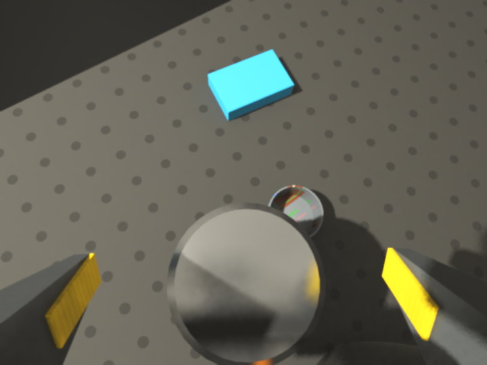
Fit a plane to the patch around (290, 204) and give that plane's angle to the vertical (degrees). 90°
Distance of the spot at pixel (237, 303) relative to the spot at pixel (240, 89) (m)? 0.193 m
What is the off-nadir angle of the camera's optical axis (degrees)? 17°
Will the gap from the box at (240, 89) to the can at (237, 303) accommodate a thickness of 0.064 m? yes
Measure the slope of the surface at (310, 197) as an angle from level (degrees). 88°
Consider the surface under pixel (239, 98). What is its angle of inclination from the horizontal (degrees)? 0°
